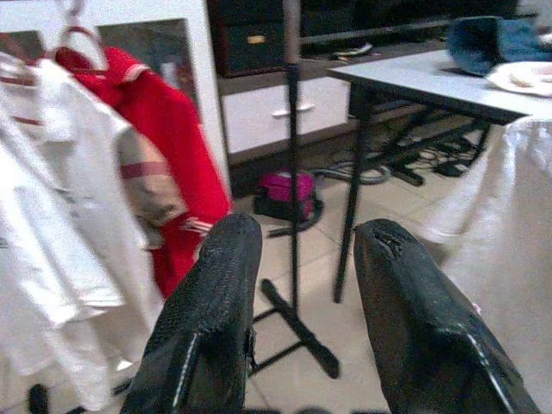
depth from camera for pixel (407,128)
around 0.774 m
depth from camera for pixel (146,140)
around 0.436 m
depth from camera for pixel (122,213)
around 0.473 m
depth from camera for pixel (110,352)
around 0.628 m
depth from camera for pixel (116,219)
around 0.474 m
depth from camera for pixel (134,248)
around 0.505 m
